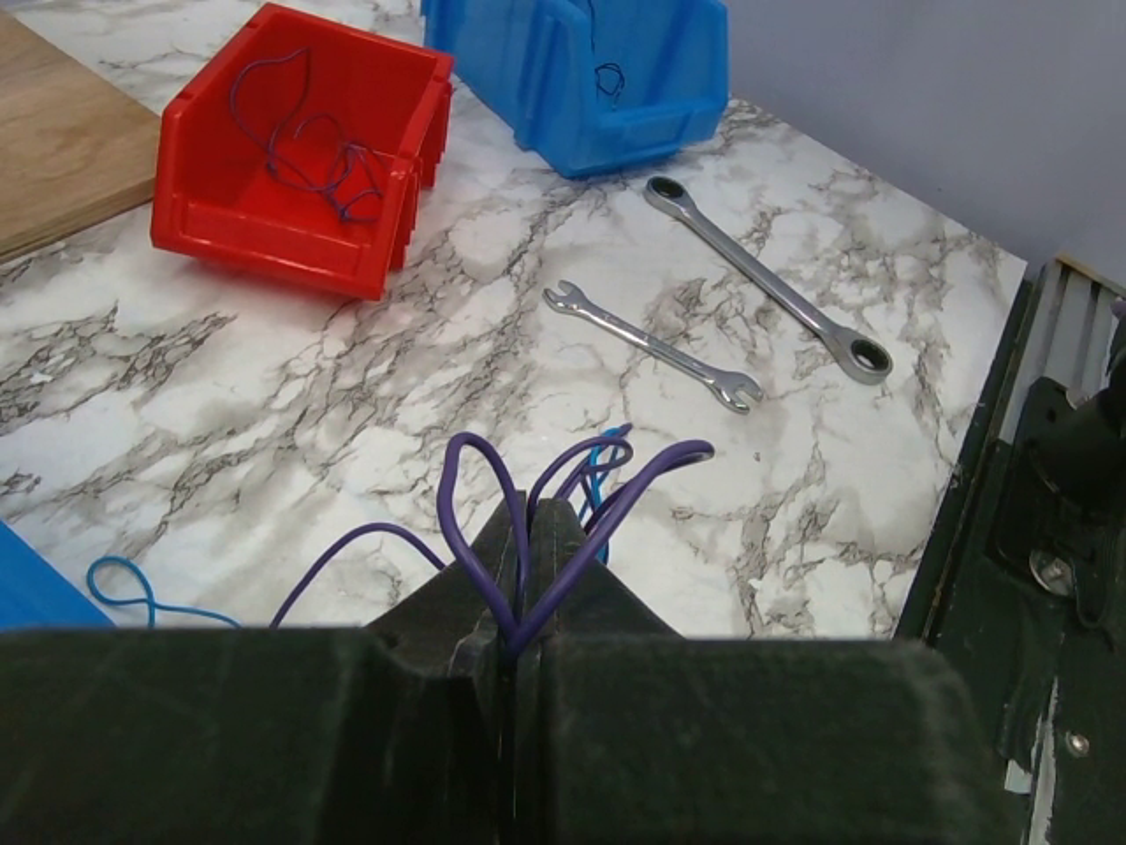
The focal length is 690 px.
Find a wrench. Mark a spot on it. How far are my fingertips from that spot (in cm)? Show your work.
Where the fingertips would meet: pixel (538, 518), depth ~ 14.9 cm
Wrench: pixel (857, 352), depth ~ 48.0 cm
Ahead = object depth - fingertip depth = 48.0 - 14.9 = 33.1 cm
Right of the fingertips ~ 20.9 cm
Down from the fingertips ~ -7.3 cm
Distance = sqrt(ahead**2 + right**2 + down**2) = sqrt(33.1**2 + 20.9**2 + (-7.3)**2) = 39.8 cm
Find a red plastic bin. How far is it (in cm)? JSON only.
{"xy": [224, 210], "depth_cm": 35.2}
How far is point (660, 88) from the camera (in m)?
0.579
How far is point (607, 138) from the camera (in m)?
0.489
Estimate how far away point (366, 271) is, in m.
0.359
